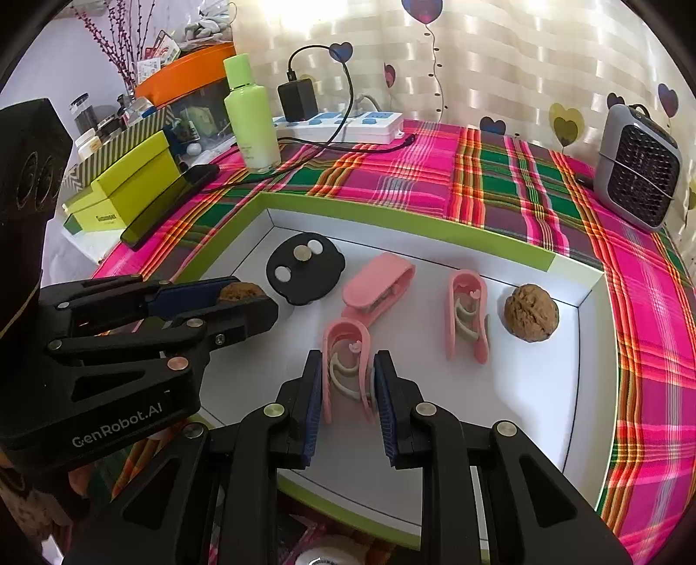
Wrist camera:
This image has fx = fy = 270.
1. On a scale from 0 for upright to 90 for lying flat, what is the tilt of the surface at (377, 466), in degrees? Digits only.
90
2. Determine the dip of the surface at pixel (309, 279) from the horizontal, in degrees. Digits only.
33
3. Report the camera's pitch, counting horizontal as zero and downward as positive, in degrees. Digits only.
49
